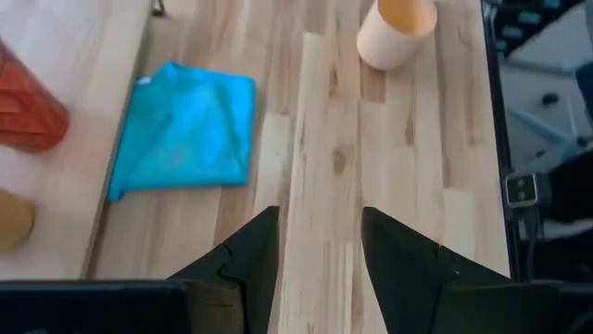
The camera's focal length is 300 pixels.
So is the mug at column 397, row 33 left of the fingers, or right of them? Going by the photo, right.
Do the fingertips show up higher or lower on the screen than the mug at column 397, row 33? The fingertips are lower in the frame.
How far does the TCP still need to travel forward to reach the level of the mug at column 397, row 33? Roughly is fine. The mug at column 397, row 33: 13in.
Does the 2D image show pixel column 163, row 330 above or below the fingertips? In the 2D image, pixel column 163, row 330 is below the fingertips.
